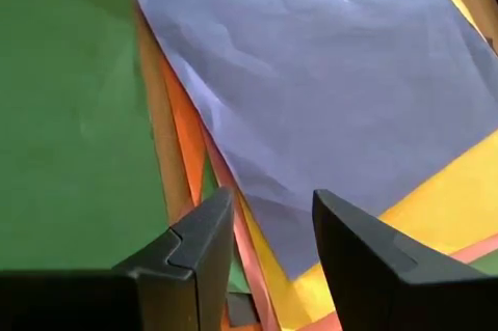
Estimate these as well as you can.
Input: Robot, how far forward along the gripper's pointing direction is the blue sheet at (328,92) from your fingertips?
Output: 16.1 centimeters
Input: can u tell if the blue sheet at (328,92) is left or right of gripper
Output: Right
